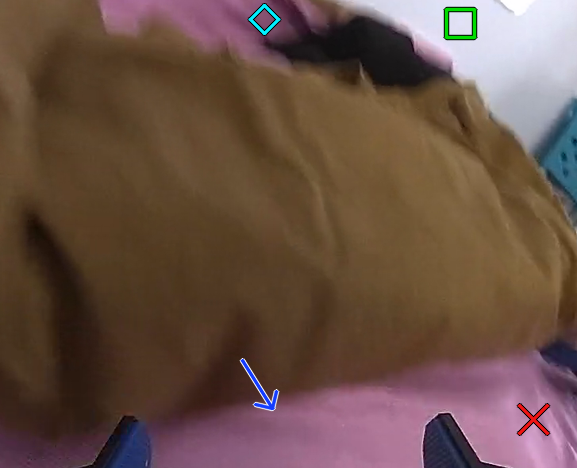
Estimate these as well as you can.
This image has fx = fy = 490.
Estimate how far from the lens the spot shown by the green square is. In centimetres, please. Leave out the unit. 61.5
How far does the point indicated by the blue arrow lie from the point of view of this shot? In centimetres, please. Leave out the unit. 18.5
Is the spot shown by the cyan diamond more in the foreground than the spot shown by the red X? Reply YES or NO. NO.
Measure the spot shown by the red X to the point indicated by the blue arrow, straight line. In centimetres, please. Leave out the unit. 18.4
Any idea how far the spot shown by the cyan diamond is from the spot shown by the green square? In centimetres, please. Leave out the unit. 30.7
